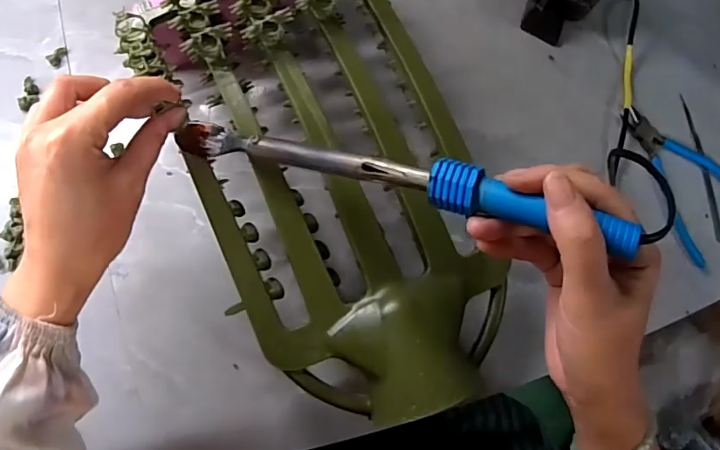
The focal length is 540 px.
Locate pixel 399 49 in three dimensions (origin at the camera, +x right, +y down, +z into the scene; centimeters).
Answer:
(3.2, -12.4, 37.0)

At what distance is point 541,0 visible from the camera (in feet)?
1.403

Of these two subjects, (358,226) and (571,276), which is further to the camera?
(358,226)

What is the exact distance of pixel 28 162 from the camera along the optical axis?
0.797 ft

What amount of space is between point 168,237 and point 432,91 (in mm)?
227

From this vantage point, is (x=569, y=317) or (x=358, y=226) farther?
(x=358, y=226)

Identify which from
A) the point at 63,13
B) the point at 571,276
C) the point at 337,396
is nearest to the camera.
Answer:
the point at 571,276

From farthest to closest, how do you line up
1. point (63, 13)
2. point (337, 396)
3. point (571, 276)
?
point (63, 13) > point (337, 396) > point (571, 276)

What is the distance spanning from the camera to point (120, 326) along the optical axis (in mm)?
379

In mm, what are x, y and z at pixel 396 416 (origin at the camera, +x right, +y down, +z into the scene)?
(26, 117, 320)

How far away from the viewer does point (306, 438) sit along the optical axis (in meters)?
0.373

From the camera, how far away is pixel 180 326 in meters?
0.382

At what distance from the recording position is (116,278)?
39.0 cm

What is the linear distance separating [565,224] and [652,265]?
6.4 centimetres

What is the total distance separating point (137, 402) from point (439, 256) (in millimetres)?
249

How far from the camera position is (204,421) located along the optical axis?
37.3cm

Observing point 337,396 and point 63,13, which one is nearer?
point 337,396

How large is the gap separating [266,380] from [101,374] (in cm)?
13.0

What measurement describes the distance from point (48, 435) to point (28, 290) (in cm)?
8.6

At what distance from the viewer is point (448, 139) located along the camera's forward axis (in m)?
0.366

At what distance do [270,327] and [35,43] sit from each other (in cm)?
36.3

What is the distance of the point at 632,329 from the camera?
0.788ft

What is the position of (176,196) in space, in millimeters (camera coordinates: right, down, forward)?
(-143, -24, 407)
